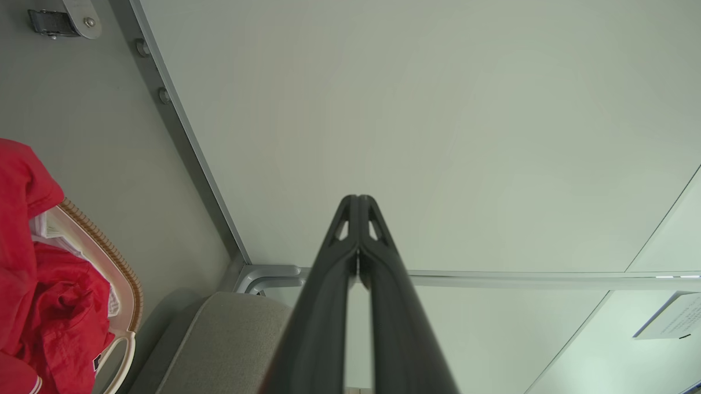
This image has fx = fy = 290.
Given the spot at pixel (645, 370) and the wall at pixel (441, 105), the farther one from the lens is the spot at pixel (645, 370).
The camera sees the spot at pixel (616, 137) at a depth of 539 millimeters.
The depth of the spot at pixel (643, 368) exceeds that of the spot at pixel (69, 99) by 685 millimeters.
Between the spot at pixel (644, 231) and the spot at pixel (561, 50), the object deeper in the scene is the spot at pixel (644, 231).
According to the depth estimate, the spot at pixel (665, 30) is 414 millimeters from the camera.
